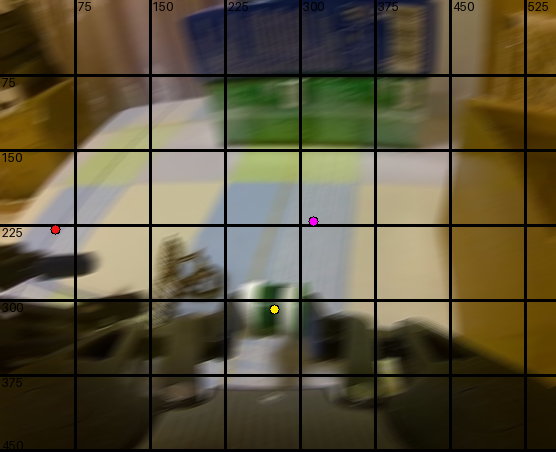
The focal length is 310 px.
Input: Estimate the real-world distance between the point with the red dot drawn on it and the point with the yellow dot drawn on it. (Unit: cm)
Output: My estimate is 36.6 cm.
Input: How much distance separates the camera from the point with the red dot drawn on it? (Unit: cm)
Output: 34.4 cm.
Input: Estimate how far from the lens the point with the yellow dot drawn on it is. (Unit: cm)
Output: Roughly 13.0 cm.
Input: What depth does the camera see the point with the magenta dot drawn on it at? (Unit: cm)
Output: Depth: 29.4 cm.
